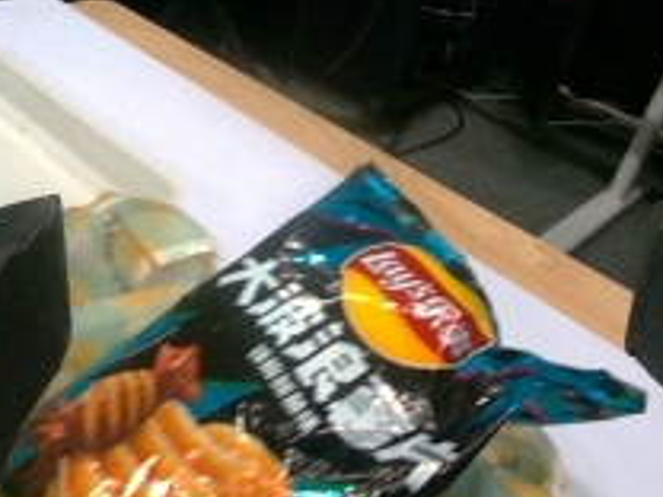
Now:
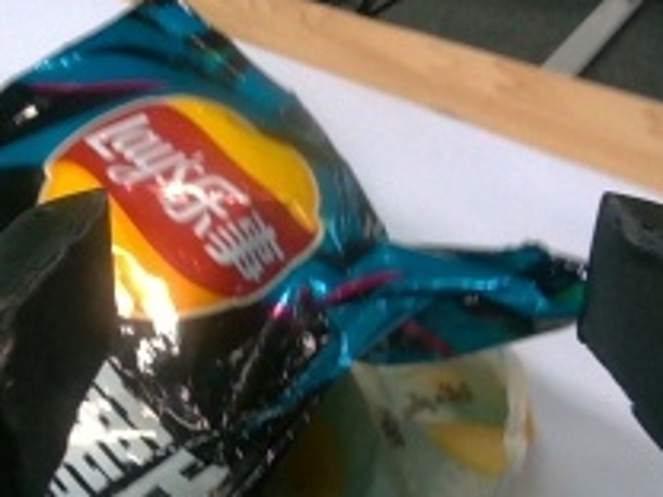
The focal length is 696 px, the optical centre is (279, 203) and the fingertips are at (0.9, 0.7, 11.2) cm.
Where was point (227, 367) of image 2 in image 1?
[447, 398]
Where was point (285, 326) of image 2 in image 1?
[473, 384]
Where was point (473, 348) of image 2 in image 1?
[557, 422]
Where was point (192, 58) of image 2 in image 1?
[395, 216]
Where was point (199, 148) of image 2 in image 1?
[429, 279]
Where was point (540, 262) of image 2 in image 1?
[605, 381]
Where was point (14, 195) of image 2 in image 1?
[325, 282]
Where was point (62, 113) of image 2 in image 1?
[342, 239]
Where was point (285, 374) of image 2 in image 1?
[476, 408]
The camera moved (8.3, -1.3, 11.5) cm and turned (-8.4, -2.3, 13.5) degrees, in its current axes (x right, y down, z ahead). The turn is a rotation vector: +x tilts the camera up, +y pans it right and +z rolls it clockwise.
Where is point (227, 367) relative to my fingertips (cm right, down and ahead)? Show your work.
Same point in image 1: (447, 398)
Lens distortion: small
Without the rotation = (447, 398) rotated by (8.4, 2.3, -13.5) degrees = (501, 247)
Parallax in x = 501 - 227 = 274 px
Pixels from centre = 501 - 279 = 222 px
Depth = (focal length · move right - pixels from centre · move ahead) / parallax = (696 · 8.3 - 222 · 11.5) / 274 = (5776.8 - 2553) / 274 = 3223.8 / 274 = 11.8 cm
Right of the camera = (x - centre x) · depth / focal length = (227 - 279) · 11.8 / 696 = -0.9 cm
Down from the camera = (y - centre y) · depth / focal length = (367 - 203) · 11.8 / 696 = 2.8 cm
Offset = (right, down, depth) - fingertips = (-0.9, 2.8, 11.8) - (0.9, 0.7, 11.2) = (-1.8, 2.1, 0.6) cm
Is that point where the fingertips would close? no
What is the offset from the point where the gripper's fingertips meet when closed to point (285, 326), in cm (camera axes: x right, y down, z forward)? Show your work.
Same point in image 1: (473, 384)
Lens distortion: small
Without the rotation = (473, 384) rotated by (8.4, 2.3, -13.5) degrees = (524, 228)
Parallax in x = 524 - 285 = 239 px
Pixels from centre = 524 - 279 = 245 px
Depth = (focal length · move right - pixels from centre · move ahead) / parallax = (696 · 8.3 - 245 · 11.5) / 239 = (5776.8 - 2817.5) / 239 = 2959.3 / 239 = 12.4 cm
Right of the camera = (x - centre x) · depth / focal length = (285 - 279) · 12.4 / 696 = 0.1 cm
Down from the camera = (y - centre y) · depth / focal length = (326 - 203) · 12.4 / 696 = 2.2 cm
Offset = (right, down, depth) - fingertips = (0.1, 2.2, 12.4) - (0.9, 0.7, 11.2) = (-0.8, 1.5, 1.2) cm
Is that point where the fingertips would close? no
